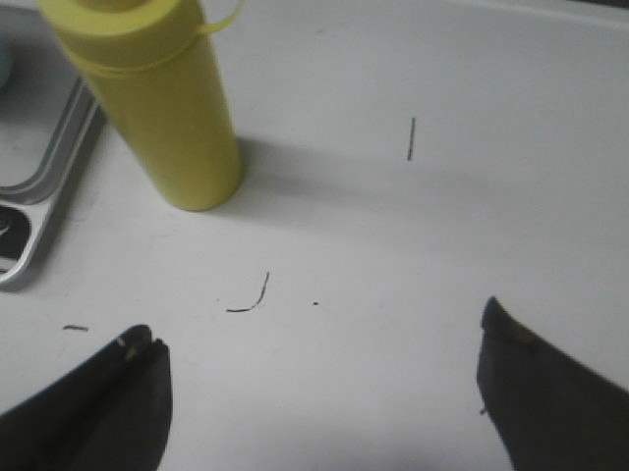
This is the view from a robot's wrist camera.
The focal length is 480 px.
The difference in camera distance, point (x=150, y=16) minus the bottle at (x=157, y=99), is -3.2 centimeters.
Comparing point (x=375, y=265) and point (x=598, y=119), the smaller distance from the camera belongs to point (x=375, y=265).
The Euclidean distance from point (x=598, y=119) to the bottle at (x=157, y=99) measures 32.8 centimeters.
